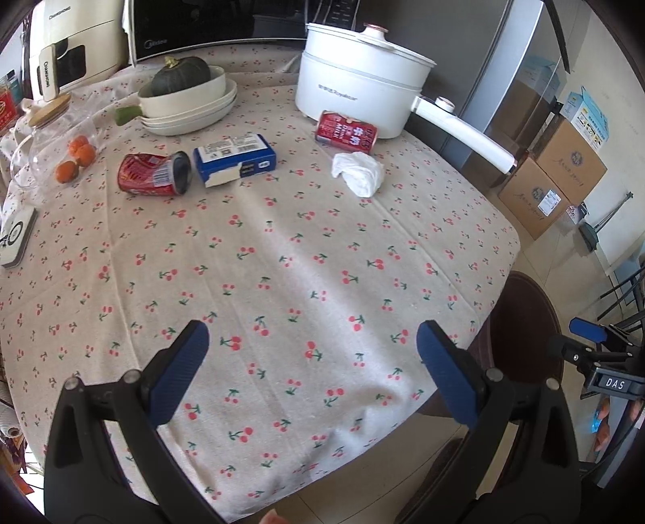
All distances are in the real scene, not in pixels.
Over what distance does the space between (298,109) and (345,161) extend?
219mm

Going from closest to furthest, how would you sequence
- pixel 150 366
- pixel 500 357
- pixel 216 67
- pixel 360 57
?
pixel 150 366
pixel 360 57
pixel 216 67
pixel 500 357

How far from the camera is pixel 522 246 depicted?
0.826 m

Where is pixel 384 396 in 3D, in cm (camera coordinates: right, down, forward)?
(5.7, 11.2, 16.6)

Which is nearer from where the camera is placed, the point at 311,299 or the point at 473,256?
the point at 311,299

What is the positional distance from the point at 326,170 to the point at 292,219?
10.4 cm

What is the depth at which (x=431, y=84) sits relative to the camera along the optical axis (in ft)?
1.476

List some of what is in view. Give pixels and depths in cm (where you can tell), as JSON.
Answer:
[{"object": "green squash", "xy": [181, 76], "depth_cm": 25.9}, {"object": "microwave", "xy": [210, 28]}, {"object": "cherry-print tablecloth", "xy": [281, 250], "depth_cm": 23.4}, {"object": "crushed red can", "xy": [155, 173], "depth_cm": 21.5}, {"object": "crumpled white tissue", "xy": [359, 173], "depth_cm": 27.1}, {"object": "white electric pot", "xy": [363, 81], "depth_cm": 29.2}]

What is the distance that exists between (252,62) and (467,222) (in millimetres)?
508

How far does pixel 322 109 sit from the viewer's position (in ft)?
1.145

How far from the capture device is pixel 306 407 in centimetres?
16.3

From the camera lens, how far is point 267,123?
1.190 ft

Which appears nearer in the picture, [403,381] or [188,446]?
[188,446]

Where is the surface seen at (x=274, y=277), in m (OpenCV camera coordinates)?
(-0.033, 0.022, 0.221)

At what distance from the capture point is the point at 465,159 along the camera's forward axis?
476 millimetres

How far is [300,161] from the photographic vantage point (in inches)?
12.34

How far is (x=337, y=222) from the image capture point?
260 millimetres

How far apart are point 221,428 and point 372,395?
0.389ft
